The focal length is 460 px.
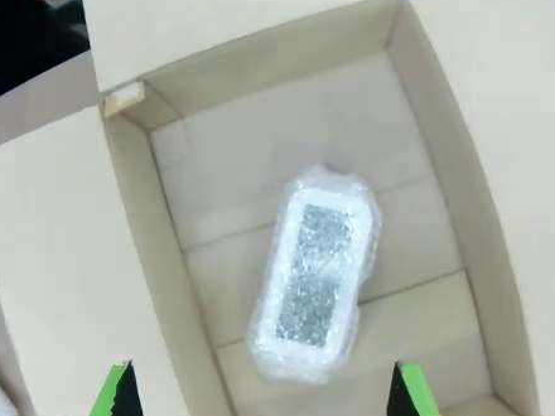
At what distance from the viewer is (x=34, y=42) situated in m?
0.614

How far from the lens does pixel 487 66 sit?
306mm

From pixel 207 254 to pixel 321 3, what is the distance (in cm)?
24.1

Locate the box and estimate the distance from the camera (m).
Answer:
(212, 6), 0.326 m

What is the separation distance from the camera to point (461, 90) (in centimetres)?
30.8

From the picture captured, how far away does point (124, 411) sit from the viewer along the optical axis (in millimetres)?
115

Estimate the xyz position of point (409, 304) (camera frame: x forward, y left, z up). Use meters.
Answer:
(0.400, -0.122, -0.086)

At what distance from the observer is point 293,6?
32.0 centimetres

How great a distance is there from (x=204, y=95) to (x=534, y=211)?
287 millimetres

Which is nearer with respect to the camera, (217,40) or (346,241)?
(217,40)

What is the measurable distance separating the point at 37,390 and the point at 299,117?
1.071 feet

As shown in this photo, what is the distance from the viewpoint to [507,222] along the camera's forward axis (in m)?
0.298

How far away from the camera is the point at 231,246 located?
16.37 inches

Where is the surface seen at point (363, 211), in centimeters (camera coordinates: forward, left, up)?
(35.7, -6.8, -0.2)

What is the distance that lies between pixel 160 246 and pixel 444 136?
0.251m

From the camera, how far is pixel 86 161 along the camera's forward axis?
0.320 meters

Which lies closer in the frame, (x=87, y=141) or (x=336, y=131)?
(x=87, y=141)

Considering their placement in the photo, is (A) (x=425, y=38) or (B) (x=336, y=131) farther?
(B) (x=336, y=131)
